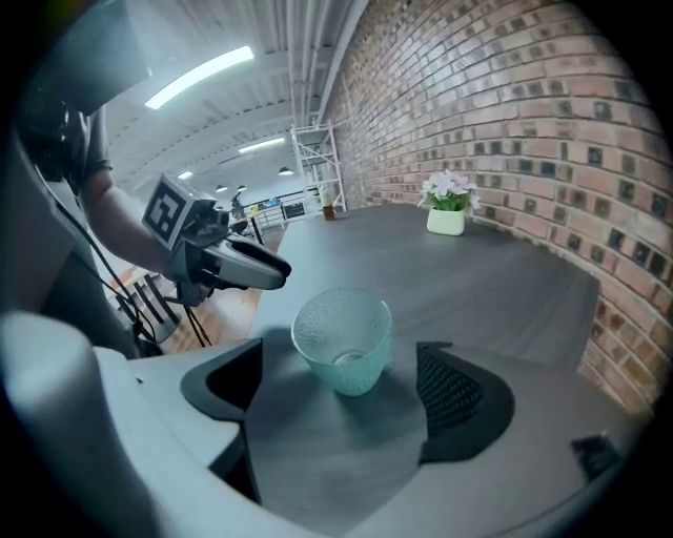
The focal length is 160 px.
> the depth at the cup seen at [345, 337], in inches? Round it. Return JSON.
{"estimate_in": 6}
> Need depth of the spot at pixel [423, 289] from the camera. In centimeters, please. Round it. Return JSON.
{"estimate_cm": 26}
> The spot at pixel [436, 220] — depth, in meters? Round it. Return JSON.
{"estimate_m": 0.46}
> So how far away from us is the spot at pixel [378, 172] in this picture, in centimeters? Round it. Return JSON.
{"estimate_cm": 121}
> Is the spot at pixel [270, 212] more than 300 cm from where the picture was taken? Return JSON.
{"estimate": true}
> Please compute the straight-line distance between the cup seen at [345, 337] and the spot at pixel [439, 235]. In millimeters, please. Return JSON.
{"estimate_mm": 462}
